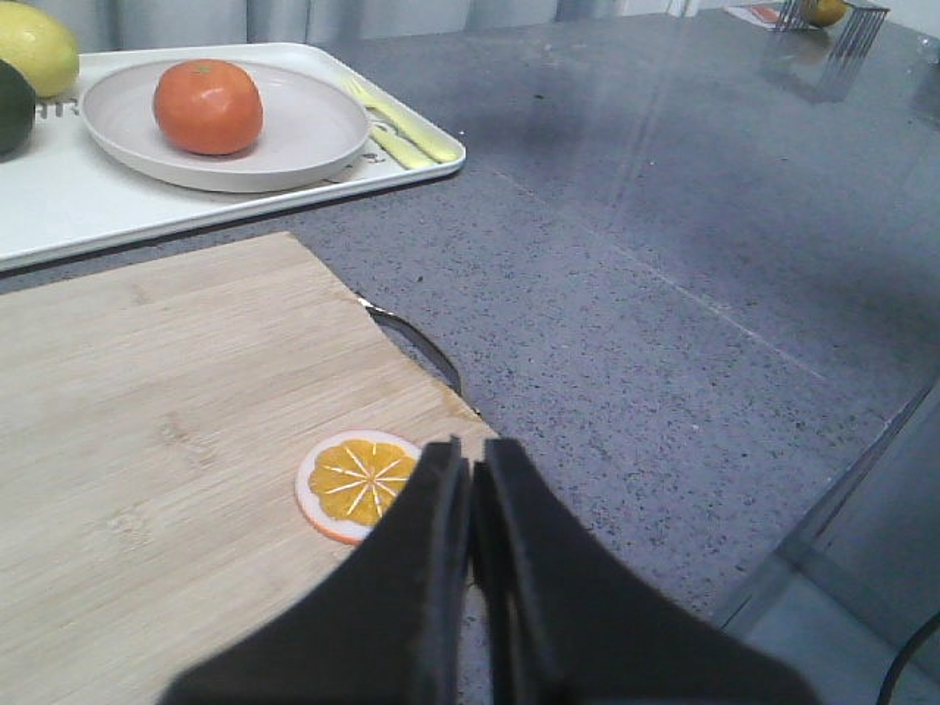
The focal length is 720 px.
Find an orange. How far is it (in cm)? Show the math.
Position in the image: (207, 102)
Edge pixels: (207, 59), (207, 154)
Apparent size = 154 - 59 = 95 px
Physical size ≈ 6.3 cm
Depth = focal length · physical size / apparent size = 720 · 6.3 / 95 = 47.7 cm
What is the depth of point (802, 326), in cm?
48.5
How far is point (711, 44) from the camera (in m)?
1.062
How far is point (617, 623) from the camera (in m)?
0.068
